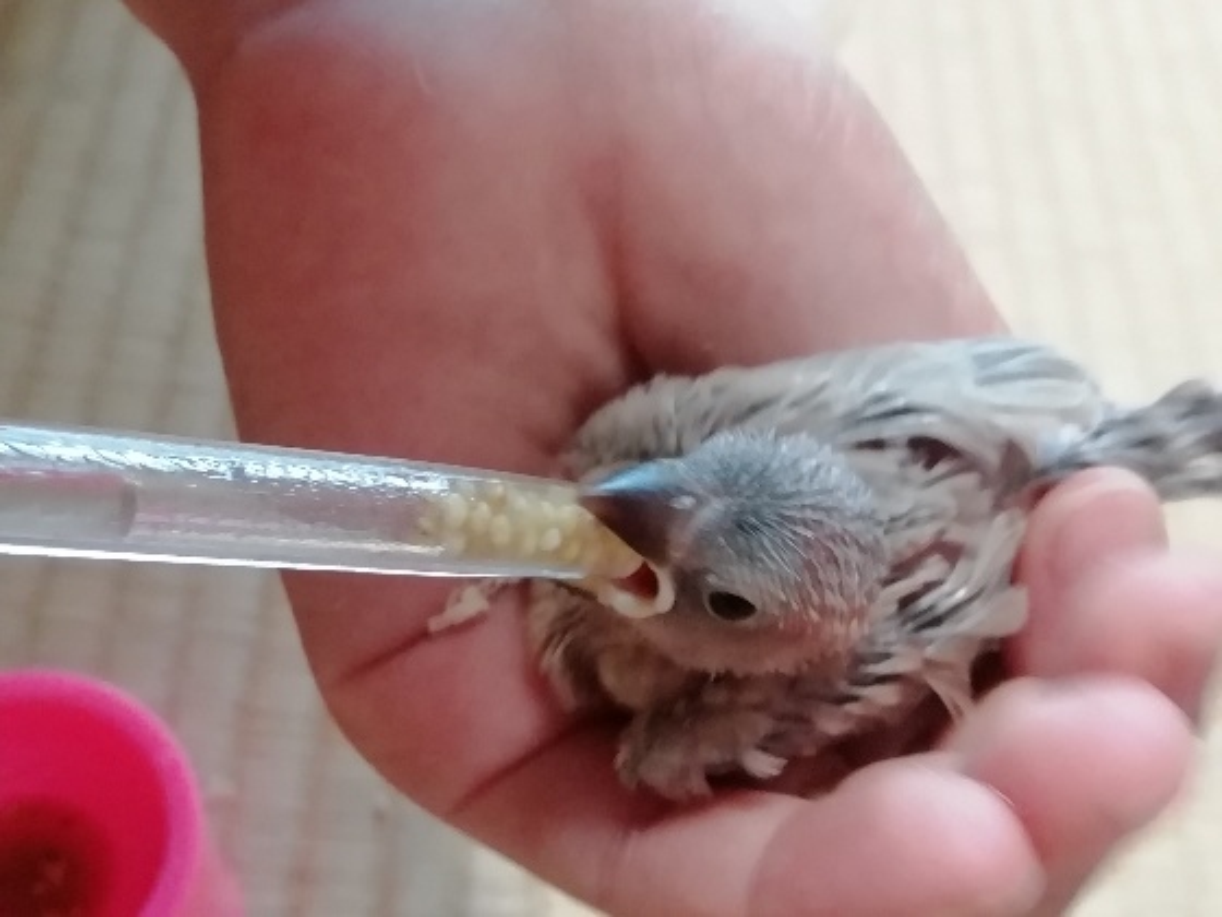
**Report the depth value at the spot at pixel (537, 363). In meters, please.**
Approx. 0.264 meters.

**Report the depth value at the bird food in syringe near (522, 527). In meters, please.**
Approx. 0.219 meters.

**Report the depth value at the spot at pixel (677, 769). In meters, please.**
Approx. 0.233 meters.

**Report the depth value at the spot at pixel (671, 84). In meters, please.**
Approx. 0.271 meters.

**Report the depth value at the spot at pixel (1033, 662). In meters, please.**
Approx. 0.221 meters.

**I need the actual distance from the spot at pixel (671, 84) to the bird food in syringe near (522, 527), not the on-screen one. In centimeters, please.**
Approx. 7.0 centimeters.

